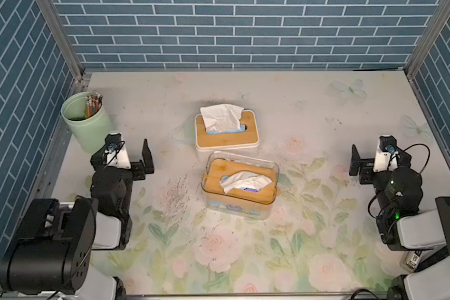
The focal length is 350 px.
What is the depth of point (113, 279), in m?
0.654
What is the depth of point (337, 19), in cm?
110.7
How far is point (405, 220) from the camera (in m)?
0.675
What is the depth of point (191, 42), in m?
1.172
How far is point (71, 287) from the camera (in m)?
0.446
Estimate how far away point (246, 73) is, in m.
1.243
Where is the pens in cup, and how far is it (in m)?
(92, 102), 0.906 m
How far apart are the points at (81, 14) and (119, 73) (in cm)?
23.7
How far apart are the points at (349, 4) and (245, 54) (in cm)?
36.8
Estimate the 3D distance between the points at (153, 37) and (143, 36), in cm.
3.4
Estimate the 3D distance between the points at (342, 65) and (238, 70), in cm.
37.6
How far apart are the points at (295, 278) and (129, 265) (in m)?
0.391
